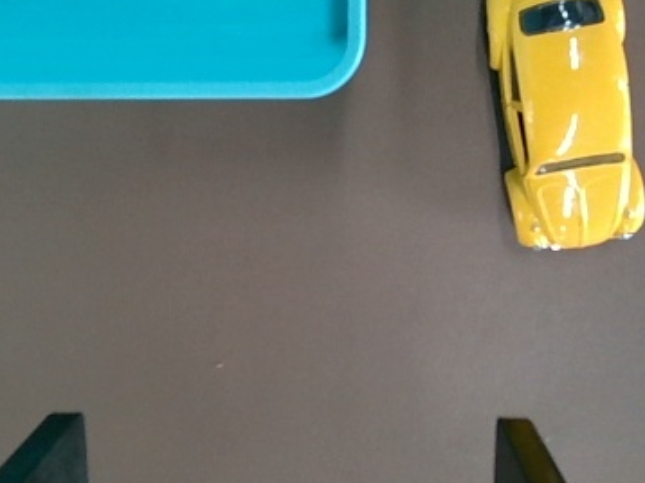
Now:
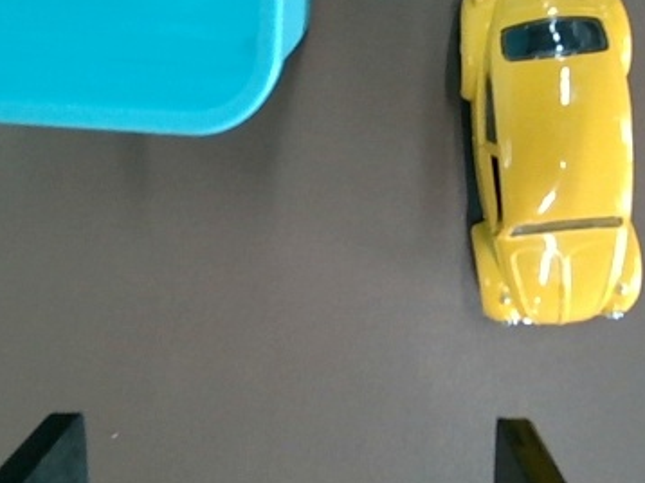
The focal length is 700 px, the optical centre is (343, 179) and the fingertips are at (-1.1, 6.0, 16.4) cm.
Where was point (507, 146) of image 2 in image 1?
[529, 103]
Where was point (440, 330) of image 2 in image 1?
[483, 261]
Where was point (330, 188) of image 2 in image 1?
[386, 148]
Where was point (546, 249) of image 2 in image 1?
[567, 185]
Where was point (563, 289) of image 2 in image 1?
[581, 217]
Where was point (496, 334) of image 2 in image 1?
[530, 261]
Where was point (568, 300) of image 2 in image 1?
[586, 226]
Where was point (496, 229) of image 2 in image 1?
[524, 171]
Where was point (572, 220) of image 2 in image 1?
[584, 158]
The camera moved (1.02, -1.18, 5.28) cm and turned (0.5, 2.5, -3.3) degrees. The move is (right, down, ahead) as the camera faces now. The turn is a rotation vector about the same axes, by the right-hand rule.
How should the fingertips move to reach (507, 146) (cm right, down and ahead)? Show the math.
Same point in image 1: (529, 103)
Lens distortion: small
With the camera's turn undone = (529, 103) rotated by (-0.5, -2.5, 3.3) degrees = (500, 120)
Disparity in y = 120 − 146 = -26 px
Pixels from centre = 120 − 179 = -59 px
Depth = (focal length × move down − pixels from centre × move ahead) ÷ disparity = (700 × (-1.18) − (-59) × 5.28) ÷ (-26) = (-826 − (-311.52)) ÷ (-26) = -514.48 ÷ (-26) = 19.8 cm
Right of the camera = (x − centre x) × depth ÷ focal length = (507 − 343) × 19.8 ÷ 700 = 4.6 cm
Down from the camera = (y − centre y) × depth ÷ focal length = (146 − 179) × 19.8 ÷ 700 = -0.9 cm
From the fingertips = (right, down, depth) − fingertips = (4.6, -0.9, 19.8) − (-1.1, 6.0, 16.4) = (5.7, -6.9, 3.4) cm
Between the fingers? no
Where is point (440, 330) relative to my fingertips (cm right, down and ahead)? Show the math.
Same point in image 1: (483, 261)
Lens distortion: small
With the camera's turn undone = (483, 261) rotated by (-0.5, -2.5, 3.3) degrees = (447, 274)
Disparity in y = 274 − 330 = -56 px
Pixels from centre = 274 − 179 = 95 px
Depth = (focal length × move down − pixels from centre × move ahead) ÷ disparity = (700 × (-1.18) − 95 × 5.28) ÷ (-56) = (-826 − 501.6) ÷ (-56) = -1327.6 ÷ (-56) = 23.7 cm
Right of the camera = (x − centre x) × depth ÷ focal length = (440 − 343) × 23.7 ÷ 700 = 3.3 cm
Down from the camera = (y − centre y) × depth ÷ focal length = (330 − 179) × 23.7 ÷ 700 = 5.1 cm
From the fingertips = (right, down, depth) − fingertips = (3.3, 5.1, 23.7) − (-1.1, 6.0, 16.4) = (4.4, -0.9, 7.3) cm
Between the fingers? no
